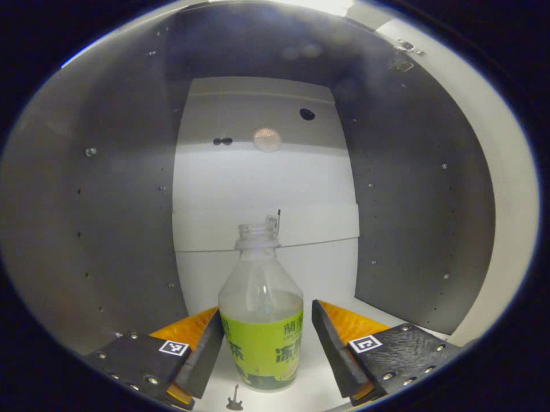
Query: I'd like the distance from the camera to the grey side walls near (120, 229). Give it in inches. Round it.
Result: Approximately 5 inches.
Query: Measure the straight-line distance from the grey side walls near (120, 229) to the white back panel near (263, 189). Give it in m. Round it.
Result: Estimated: 0.26 metres.
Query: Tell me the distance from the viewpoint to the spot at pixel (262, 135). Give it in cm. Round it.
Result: I'd say 35 centimetres.
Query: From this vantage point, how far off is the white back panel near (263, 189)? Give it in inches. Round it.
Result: Its depth is about 14 inches.
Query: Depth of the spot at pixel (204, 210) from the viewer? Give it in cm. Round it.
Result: The spot at pixel (204, 210) sits about 32 centimetres away.
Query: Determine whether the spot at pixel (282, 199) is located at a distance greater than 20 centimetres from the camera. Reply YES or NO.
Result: YES
